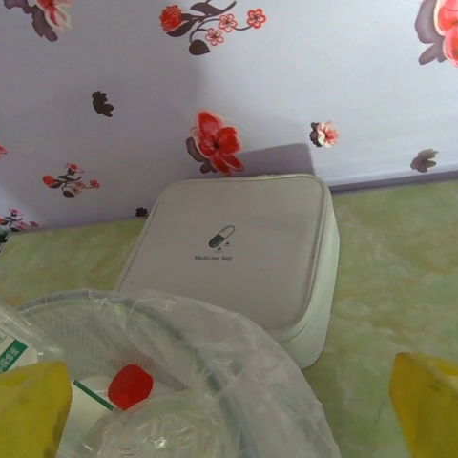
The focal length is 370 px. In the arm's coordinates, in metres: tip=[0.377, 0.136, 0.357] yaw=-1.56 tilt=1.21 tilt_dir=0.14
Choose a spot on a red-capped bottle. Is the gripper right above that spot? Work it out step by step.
Red-capped bottle: at (131, 386)
Spot straight below the gripper: (300, 448)
Offset right in the picture ≈ -0.128 m
Offset up in the picture ≈ 0.064 m
Picture right, in the arm's axes = (cos(yaw), sin(yaw)) = (cos(-1.56), sin(-1.56)) = (0.011, -1.000)
Picture up, in the arm's axes = (-sin(yaw), cos(yaw)) = (1.000, 0.011)
Move = offset right * picture right + offset up * picture up = -0.128 * (0.011, -1.000) + 0.064 * (1.000, 0.011) = (0.063, 0.129) m
Target = tip + move = (0.377, 0.136) + (0.063, 0.129) = (0.440, 0.265) m
Distance to move = sqrt(0.063^2 + 0.129^2) = 0.144 m
Lined up (within 0.02 m)? 0.144 >= 0.02, so no
